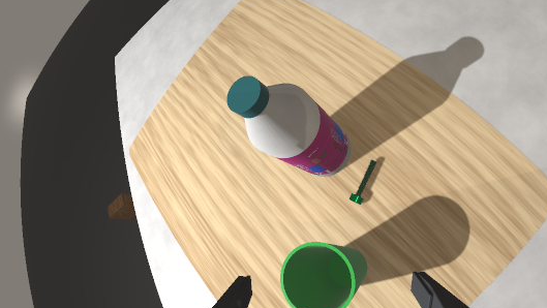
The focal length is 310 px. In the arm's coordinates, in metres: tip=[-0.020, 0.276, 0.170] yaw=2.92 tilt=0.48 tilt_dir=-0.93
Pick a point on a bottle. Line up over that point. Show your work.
Bottle: at (290, 126)
Where the gripper would land: (388, 253)
Gap right in the image: about -0.056 m
Gap up in the image: about 0.110 m
Image right, in the arm's axes = (cos(yaw), sin(yaw)) = (cos(2.92), sin(2.92)) = (-0.976, 0.220)
Image up, in the arm's axes = (-sin(yaw), cos(yaw)) = (-0.220, -0.976)
Move = gap right * image right + gap up * image up = -0.056 * (-0.976, 0.220) + 0.110 * (-0.220, -0.976) = (0.030, -0.120) m
Goal = tip + move = (-0.020, 0.276) + (0.030, -0.120) = (0.010, 0.156) m
Distance to move = sqrt(0.030^2 + (-0.120)^2) = 0.124 m
Lined up already (within 0.02 m)? 0.124 >= 0.02, so no
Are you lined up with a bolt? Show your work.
Bolt: at (362, 186)
Where the gripper would land: (388, 253)
Gap right in the image: about -0.027 m
Gap up in the image: about 0.077 m
Image right, in the arm's axes = (cos(yaw), sin(yaw)) = (cos(2.92), sin(2.92)) = (-0.976, 0.220)
Image up, in the arm's axes = (-sin(yaw), cos(yaw)) = (-0.220, -0.976)
Move = gap right * image right + gap up * image up = -0.027 * (-0.976, 0.220) + 0.077 * (-0.220, -0.976) = (0.009, -0.081) m
Goal = tip + move = (-0.020, 0.276) + (0.009, -0.081) = (-0.011, 0.195) m
Distance to move = sqrt(0.009^2 + (-0.081)^2) = 0.081 m
Lined up (within 0.02 m)? 0.081 >= 0.02, so no
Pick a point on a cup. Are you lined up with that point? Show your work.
Cup: at (321, 278)
Where the gripper would land: (388, 253)
Gap right in the image: about -0.072 m
Gap up in the image: about -0.026 m
Image right, in the arm's axes = (cos(yaw), sin(yaw)) = (cos(2.92), sin(2.92)) = (-0.976, 0.220)
Image up, in the arm's axes = (-sin(yaw), cos(yaw)) = (-0.220, -0.976)
Move = gap right * image right + gap up * image up = -0.072 * (-0.976, 0.220) + (-0.026) * (-0.220, -0.976) = (0.076, 0.010) m
Goal = tip + move = (-0.020, 0.276) + (0.076, 0.010) = (0.056, 0.286) m
Distance to move = sqrt(0.076^2 + 0.010^2) = 0.077 m
Lined up (within 0.02 m)? 0.077 >= 0.02, so no
